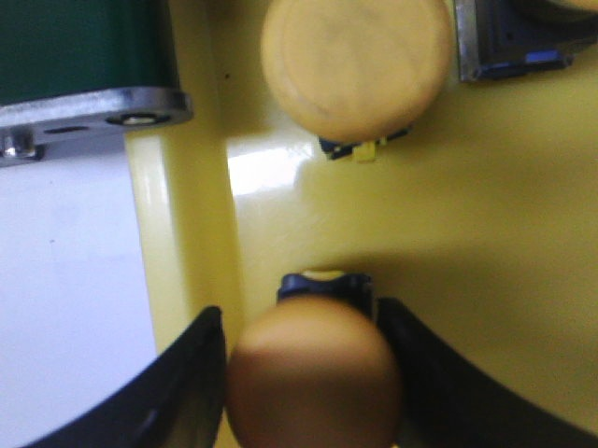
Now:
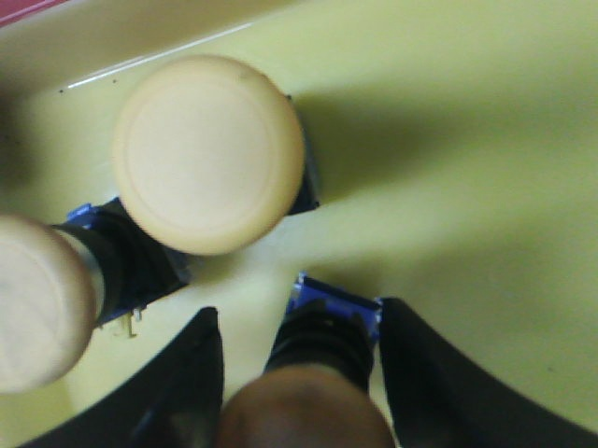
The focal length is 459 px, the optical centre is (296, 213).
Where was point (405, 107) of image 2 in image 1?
out of view
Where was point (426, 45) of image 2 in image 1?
out of view
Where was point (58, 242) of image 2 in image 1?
out of view
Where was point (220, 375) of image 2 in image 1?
on the gripper
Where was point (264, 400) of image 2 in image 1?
moved
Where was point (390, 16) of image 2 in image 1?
out of view
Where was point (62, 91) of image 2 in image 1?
out of view
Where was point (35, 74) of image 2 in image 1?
out of view
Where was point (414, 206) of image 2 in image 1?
out of view
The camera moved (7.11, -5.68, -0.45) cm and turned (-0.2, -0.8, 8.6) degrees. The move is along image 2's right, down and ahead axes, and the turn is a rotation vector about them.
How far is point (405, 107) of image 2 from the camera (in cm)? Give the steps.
Same point in image 1: out of view, so can't triangulate
Estimated depth ≈ 15.9 cm
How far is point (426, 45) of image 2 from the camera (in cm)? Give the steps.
Same point in image 1: out of view, so can't triangulate
Estimated depth ≈ 15.7 cm
